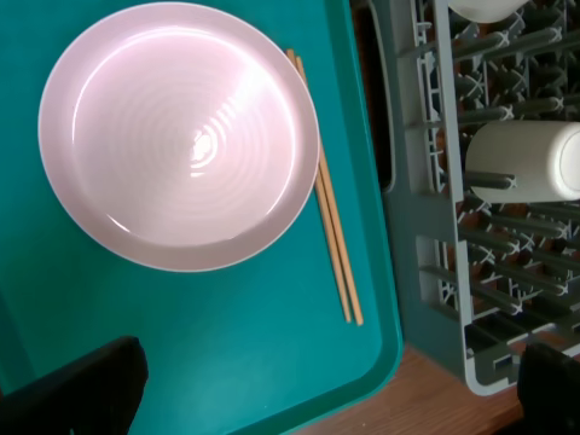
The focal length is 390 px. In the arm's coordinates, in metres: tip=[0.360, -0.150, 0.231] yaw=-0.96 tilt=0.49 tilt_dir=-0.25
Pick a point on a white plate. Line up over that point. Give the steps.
White plate: pixel (180, 128)
Where the gripper would land: (222, 221)
Offset right in the picture ≈ -0.028 m
Offset up in the picture ≈ 0.071 m
Picture right, in the arm's axes = (cos(yaw), sin(yaw)) = (cos(-0.96), sin(-0.96)) = (0.574, -0.819)
Picture up, in the arm's axes = (-sin(yaw), cos(yaw)) = (0.819, 0.574)
Move = offset right × picture right + offset up × picture up = -0.028 × (0.574, -0.819) + 0.071 × (0.819, 0.574) = (0.042, 0.064) m
Target = tip + move = (0.360, -0.150) + (0.042, 0.064) = (0.402, -0.086) m
Length of the move = √(0.042² + 0.064²) = 0.077 m
Already lined up (within 0.02 m)? 0.077 ≥ 0.02, so no
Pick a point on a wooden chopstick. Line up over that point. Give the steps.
Wooden chopstick: pixel (328, 204)
Where the gripper would land: (222, 221)
Offset right in the picture ≈ 0.088 m
Offset up in the picture ≈ 0.011 m
Picture right, in the arm's axes = (cos(yaw), sin(yaw)) = (cos(-0.96), sin(-0.96)) = (0.574, -0.819)
Picture up, in the arm's axes = (-sin(yaw), cos(yaw)) = (0.819, 0.574)
Move = offset right × picture right + offset up × picture up = 0.088 × (0.574, -0.819) + 0.011 × (0.819, 0.574) = (0.060, -0.066) m
Target = tip + move = (0.360, -0.150) + (0.060, -0.066) = (0.420, -0.216) m
Length of the move = √(0.060² + (-0.066)²) = 0.089 m
Already lined up (within 0.02 m)? 0.089 ≥ 0.02, so no
